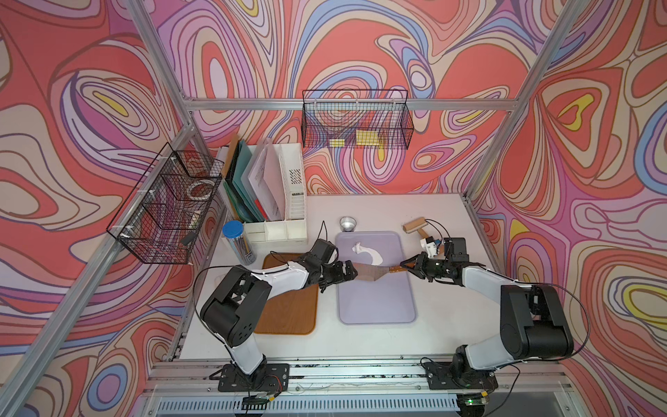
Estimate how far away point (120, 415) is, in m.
0.662
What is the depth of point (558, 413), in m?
0.710
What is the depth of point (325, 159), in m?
1.117
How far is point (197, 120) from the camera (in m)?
0.963
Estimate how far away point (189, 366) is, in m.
0.784
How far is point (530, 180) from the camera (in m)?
0.872
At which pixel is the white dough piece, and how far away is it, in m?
(375, 259), 0.992 m
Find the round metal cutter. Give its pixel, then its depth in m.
(347, 223), 1.112 m
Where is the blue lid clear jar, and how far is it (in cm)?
(240, 244), 89.3 cm
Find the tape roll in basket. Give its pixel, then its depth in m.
(190, 189), 0.878 m
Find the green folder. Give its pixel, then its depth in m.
(249, 213), 0.974 m
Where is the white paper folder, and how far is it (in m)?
(265, 179), 0.859 m
